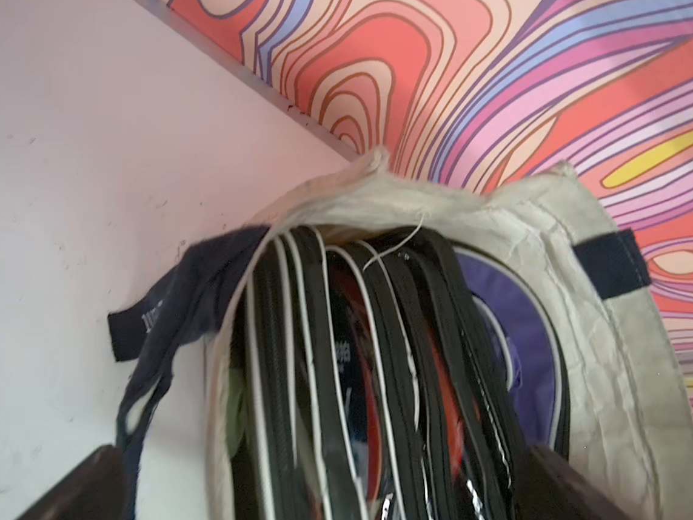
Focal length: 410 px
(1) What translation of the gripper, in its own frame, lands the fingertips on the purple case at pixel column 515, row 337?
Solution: Right by 14.7 cm / down by 10.7 cm / forward by 17.5 cm
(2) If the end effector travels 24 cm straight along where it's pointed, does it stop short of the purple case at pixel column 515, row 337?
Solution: No
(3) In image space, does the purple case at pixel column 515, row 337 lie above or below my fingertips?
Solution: Above
